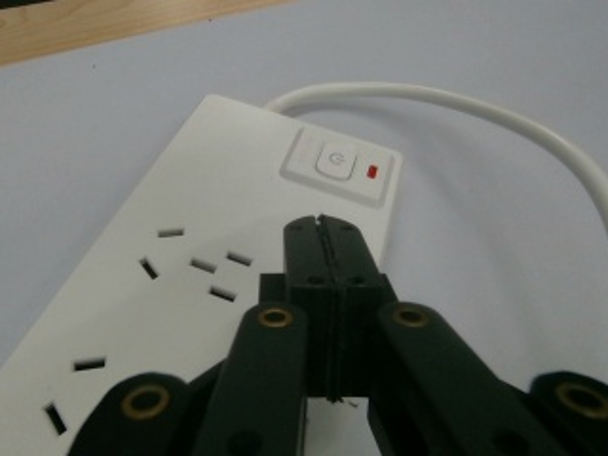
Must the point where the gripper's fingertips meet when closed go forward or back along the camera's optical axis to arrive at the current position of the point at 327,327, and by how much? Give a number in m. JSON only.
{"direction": "back", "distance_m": 0.033}

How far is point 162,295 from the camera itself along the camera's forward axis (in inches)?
4.50

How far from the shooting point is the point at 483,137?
8.52 inches

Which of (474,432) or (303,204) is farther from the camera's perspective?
(303,204)

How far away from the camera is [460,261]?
0.169 meters

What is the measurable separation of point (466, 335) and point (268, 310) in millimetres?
102

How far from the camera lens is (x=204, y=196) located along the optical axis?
0.137m

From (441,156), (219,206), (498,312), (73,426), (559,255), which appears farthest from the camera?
(441,156)

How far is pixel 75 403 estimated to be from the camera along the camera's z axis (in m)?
0.095

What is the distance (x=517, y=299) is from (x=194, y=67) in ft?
0.613

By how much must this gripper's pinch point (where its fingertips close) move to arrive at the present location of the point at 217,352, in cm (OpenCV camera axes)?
(-2.5, 2.5, -0.6)

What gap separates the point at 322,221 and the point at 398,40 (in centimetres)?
19.3

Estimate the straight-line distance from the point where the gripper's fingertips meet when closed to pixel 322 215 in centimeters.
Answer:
1.6

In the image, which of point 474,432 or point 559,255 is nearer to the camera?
point 474,432

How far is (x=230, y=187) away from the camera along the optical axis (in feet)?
0.462

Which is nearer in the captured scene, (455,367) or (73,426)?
(455,367)

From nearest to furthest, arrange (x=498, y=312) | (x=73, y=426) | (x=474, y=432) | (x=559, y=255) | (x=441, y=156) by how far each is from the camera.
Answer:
1. (x=474, y=432)
2. (x=73, y=426)
3. (x=498, y=312)
4. (x=559, y=255)
5. (x=441, y=156)

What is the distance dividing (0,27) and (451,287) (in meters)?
0.299

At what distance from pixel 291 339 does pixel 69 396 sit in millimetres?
66

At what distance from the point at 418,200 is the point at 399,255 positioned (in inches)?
1.26

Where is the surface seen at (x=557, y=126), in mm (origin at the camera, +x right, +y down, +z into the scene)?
(137, -55, 232)

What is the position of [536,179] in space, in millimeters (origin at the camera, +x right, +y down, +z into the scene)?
(111, -23, 204)

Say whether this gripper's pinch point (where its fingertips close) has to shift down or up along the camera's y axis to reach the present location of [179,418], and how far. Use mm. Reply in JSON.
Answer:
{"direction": "down", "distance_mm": 18}

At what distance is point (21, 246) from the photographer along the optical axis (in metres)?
0.142

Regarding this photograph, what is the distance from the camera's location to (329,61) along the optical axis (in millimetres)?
236

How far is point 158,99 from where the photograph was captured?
0.197m

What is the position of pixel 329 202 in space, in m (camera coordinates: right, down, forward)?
(0.009, -0.009, 0.144)
